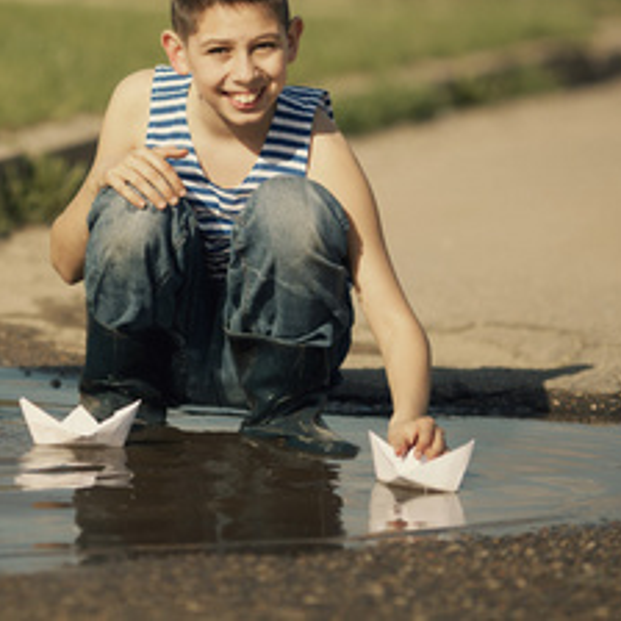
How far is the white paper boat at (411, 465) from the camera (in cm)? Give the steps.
Endpoints: (369, 441), (474, 449)
True size: about 17.2 cm
Apparent size = sqrt((474 - 369)^2 + (449 - 441)^2) = 105 px
Focal length: about 3790 px
Depth = focal length * true size / apparent size = 3790 * 17.2 / 105 = 620.8 cm
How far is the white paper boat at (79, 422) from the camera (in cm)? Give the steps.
Endpoints: (19, 408), (138, 412)
True size: about 20.8 cm
Apparent size = sqrt((138 - 19)^2 + (412 - 408)^2) = 119 px
Depth = focal length * true size / apparent size = 3790 * 20.8 / 119 = 662.5 cm
